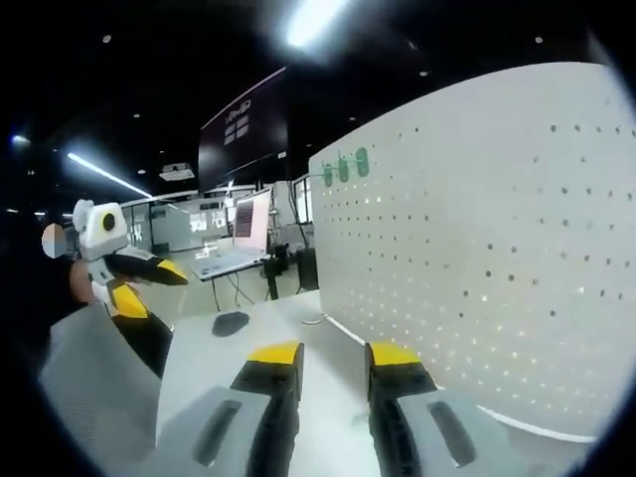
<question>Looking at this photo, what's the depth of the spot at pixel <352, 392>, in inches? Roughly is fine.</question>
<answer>Close to 10 inches.</answer>
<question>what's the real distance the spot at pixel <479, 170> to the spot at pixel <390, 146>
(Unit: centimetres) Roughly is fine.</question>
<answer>Close to 12 centimetres.</answer>
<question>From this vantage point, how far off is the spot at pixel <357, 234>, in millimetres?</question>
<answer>I'd say 334 millimetres.</answer>
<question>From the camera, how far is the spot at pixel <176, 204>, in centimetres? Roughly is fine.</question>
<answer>It's roughly 463 centimetres from the lens.</answer>
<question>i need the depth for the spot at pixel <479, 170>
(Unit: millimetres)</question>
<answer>Roughly 150 millimetres from the viewpoint.</answer>
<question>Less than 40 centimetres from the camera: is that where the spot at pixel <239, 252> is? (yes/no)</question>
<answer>no</answer>
